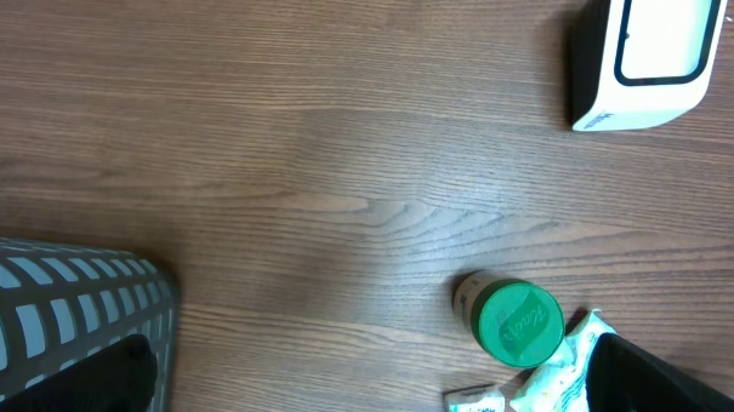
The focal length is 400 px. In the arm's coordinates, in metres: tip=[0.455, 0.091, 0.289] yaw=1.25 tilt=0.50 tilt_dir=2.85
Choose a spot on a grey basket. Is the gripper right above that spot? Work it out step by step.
Grey basket: pixel (56, 298)
Where the gripper would land: (350, 266)
Error right in the picture ≈ -0.150 m
Error up in the picture ≈ -0.005 m
Picture right, in the arm's axes = (cos(yaw), sin(yaw)) = (cos(1.25), sin(1.25)) = (0.315, 0.949)
Picture up, in the arm's axes = (-sin(yaw), cos(yaw)) = (-0.949, 0.315)
Move = error right × picture right + error up × picture up = -0.150 × (0.315, 0.949) + (-0.005) × (-0.949, 0.315) = (-0.043, -0.144) m
Target = tip + move = (0.455, 0.091) + (-0.043, -0.144) = (0.412, -0.053) m
Length of the move = √((-0.043)² + (-0.144)²) = 0.150 m
Lined up (within 0.02 m)? 0.150 ≥ 0.02, so no
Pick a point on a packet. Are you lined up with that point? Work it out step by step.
Packet: pixel (476, 404)
Where the gripper would land: (350, 266)
Error right in the picture ≈ 0.115 m
Error up in the picture ≈ -0.121 m
Picture right, in the arm's axes = (cos(yaw), sin(yaw)) = (cos(1.25), sin(1.25)) = (0.315, 0.949)
Picture up, in the arm's axes = (-sin(yaw), cos(yaw)) = (-0.949, 0.315)
Move = error right × picture right + error up × picture up = 0.115 × (0.315, 0.949) + (-0.121) × (-0.949, 0.315) = (0.151, 0.071) m
Target = tip + move = (0.455, 0.091) + (0.151, 0.071) = (0.606, 0.162) m
Length of the move = √(0.151² + 0.071²) = 0.167 m
Lined up (within 0.02 m)? 0.167 ≥ 0.02, so no
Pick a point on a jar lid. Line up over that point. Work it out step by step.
Jar lid: pixel (519, 327)
Where the gripper would land: (350, 266)
Error right in the picture ≈ 0.129 m
Error up in the picture ≈ -0.038 m
Picture right, in the arm's axes = (cos(yaw), sin(yaw)) = (cos(1.25), sin(1.25)) = (0.315, 0.949)
Picture up, in the arm's axes = (-sin(yaw), cos(yaw)) = (-0.949, 0.315)
Move = error right × picture right + error up × picture up = 0.129 × (0.315, 0.949) + (-0.038) × (-0.949, 0.315) = (0.077, 0.110) m
Target = tip + move = (0.455, 0.091) + (0.077, 0.110) = (0.532, 0.201) m
Length of the move = √(0.077² + 0.110²) = 0.134 m
Already lined up (within 0.02 m)? 0.134 ≥ 0.02, so no
